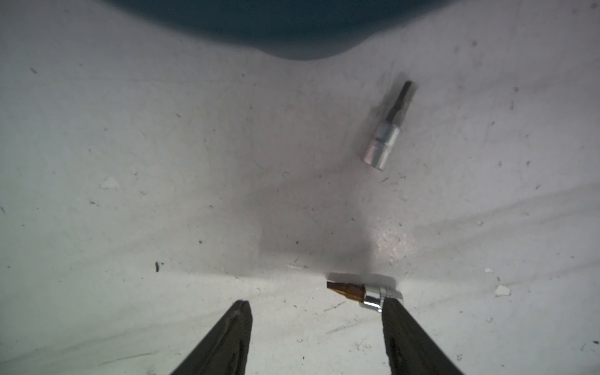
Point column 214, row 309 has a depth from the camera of 11.6 centimetres.
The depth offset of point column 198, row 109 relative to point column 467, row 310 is -2.9 centimetres.
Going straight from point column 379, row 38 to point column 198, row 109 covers 7.3 centimetres.
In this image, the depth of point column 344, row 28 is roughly 7.2 centimetres.
